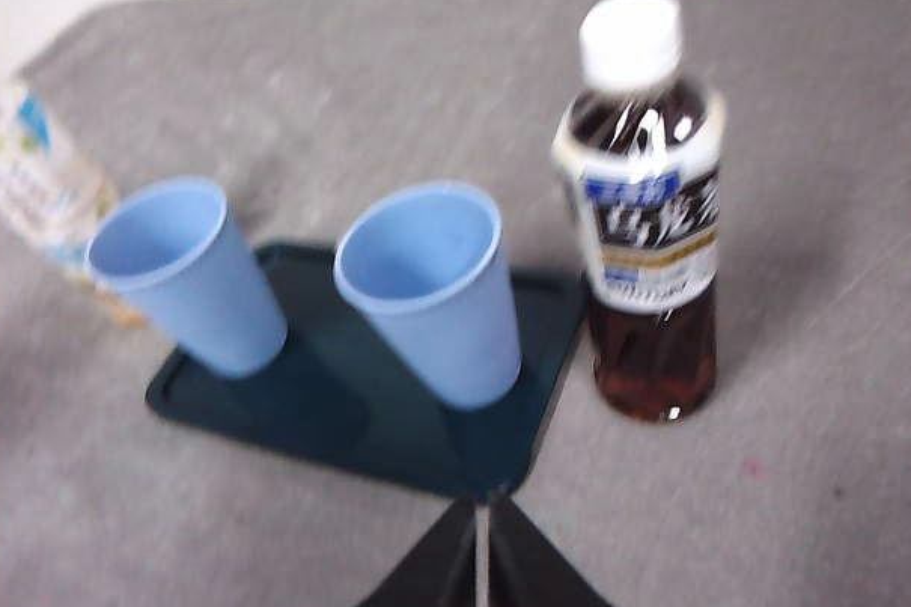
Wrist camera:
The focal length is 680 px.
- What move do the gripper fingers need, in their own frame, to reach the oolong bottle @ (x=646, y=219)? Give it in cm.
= right: 6.0, up: 2.8, forward: 14.4
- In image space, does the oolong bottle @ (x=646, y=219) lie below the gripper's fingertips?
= no
